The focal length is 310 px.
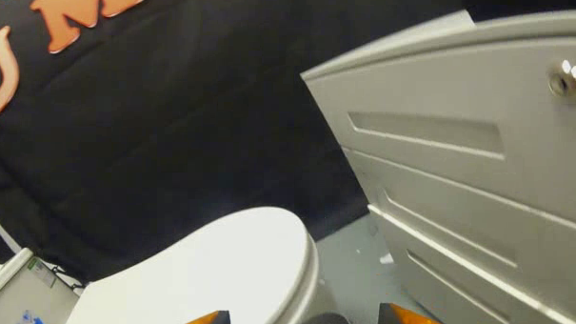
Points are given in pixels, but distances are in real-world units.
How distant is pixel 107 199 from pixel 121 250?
0.294 meters

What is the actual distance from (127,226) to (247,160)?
612 millimetres

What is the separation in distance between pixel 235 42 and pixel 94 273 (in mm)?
1358

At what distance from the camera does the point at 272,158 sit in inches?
44.47

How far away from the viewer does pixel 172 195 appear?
1.122 m

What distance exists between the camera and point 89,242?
1138mm

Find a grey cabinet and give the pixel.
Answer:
(494, 171)

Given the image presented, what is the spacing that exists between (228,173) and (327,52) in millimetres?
618

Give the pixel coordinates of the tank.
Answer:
(4,318)

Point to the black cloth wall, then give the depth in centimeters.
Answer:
(218, 85), 99.5 centimeters

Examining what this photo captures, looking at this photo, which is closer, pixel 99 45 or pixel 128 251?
pixel 99 45

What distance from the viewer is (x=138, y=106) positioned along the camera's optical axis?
0.965 m

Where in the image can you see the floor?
(351, 256)

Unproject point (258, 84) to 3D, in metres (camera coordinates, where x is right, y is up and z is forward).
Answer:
(-0.102, 0.305, 1.018)

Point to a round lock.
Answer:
(567, 83)

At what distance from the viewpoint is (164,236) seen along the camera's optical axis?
1.185 meters

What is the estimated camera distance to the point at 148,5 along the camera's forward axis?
2.733 feet

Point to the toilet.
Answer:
[218,294]

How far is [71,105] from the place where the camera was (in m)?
0.903

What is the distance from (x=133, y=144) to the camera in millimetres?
1013

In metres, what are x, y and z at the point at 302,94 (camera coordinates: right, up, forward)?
(0.048, 0.272, 1.057)
